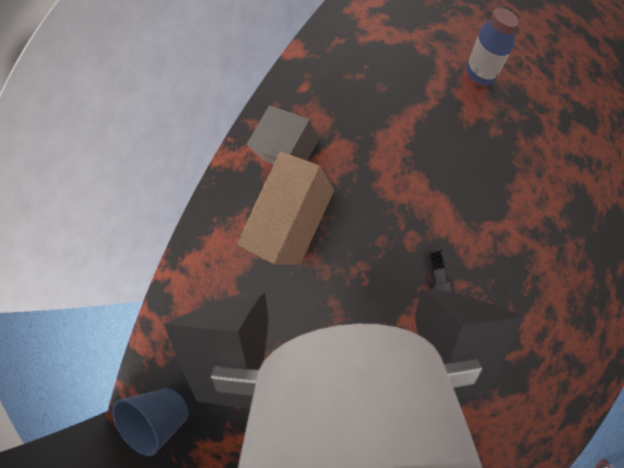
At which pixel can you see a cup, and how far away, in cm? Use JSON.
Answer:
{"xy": [160, 414], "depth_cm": 28.6}

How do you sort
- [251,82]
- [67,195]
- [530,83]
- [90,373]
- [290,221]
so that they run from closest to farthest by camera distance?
1. [290,221]
2. [530,83]
3. [67,195]
4. [251,82]
5. [90,373]

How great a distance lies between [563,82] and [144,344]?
73.7 cm

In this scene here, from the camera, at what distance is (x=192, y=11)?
50.3cm

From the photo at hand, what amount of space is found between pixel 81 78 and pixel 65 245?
1.268 feet

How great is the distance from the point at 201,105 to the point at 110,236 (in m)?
0.441

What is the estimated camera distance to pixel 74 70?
35.7 cm

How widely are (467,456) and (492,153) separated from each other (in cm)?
34.0

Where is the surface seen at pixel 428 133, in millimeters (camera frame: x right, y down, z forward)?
(139, -118, 312)

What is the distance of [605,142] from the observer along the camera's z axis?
250 millimetres

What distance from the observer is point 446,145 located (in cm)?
30.7

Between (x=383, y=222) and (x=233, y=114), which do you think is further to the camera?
(x=233, y=114)

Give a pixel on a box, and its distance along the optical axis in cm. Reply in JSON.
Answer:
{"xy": [286, 211], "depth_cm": 24.7}

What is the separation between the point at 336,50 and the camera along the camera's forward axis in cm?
34.9

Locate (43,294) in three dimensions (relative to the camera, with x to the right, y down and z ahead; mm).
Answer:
(-671, 159, 500)

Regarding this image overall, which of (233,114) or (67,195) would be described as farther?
(233,114)

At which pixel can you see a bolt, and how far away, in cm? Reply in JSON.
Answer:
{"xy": [439, 272], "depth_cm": 27.8}

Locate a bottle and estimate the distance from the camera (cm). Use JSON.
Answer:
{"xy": [492, 47], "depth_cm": 23.1}

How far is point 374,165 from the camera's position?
1.061 ft

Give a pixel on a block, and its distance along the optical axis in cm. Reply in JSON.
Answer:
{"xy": [283, 136], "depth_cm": 29.4}

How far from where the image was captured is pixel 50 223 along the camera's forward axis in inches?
18.31

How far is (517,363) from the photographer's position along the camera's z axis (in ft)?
0.860
